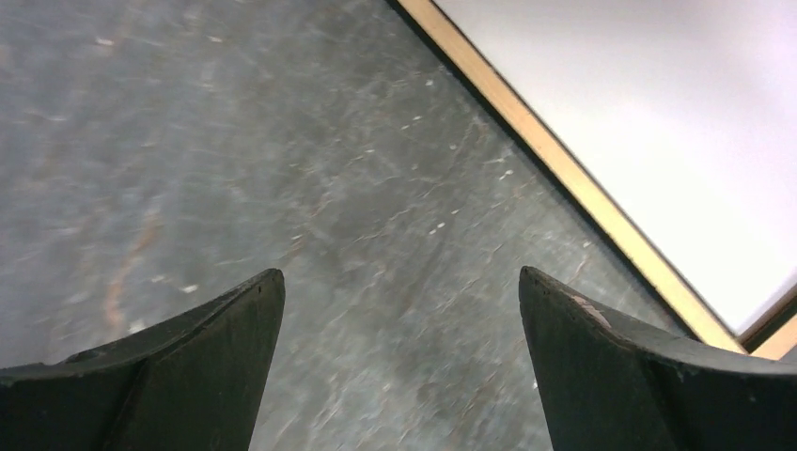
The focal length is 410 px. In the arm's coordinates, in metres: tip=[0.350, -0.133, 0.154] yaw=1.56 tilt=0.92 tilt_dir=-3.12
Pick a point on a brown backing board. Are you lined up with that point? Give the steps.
Brown backing board: pixel (687, 305)
Where the gripper would land if lowered straight down: (410, 259)
Offset right in the picture ~ 0.187 m
Offset up in the picture ~ -0.033 m
Picture right, in the arm's axes = (cos(yaw), sin(yaw)) = (cos(1.56), sin(1.56)) = (0.011, 1.000)
Picture up, in the arm's axes = (-sin(yaw), cos(yaw)) = (-1.000, 0.011)
Move = offset right * picture right + offset up * picture up = 0.187 * (0.011, 1.000) + (-0.033) * (-1.000, 0.011) = (0.035, 0.187) m
New position = tip + move = (0.350, -0.133) + (0.035, 0.187) = (0.385, 0.054) m
Length of the move = sqrt(0.035**2 + 0.187**2) = 0.190 m
Lined up (within 0.02 m)? 0.190 >= 0.02, so no
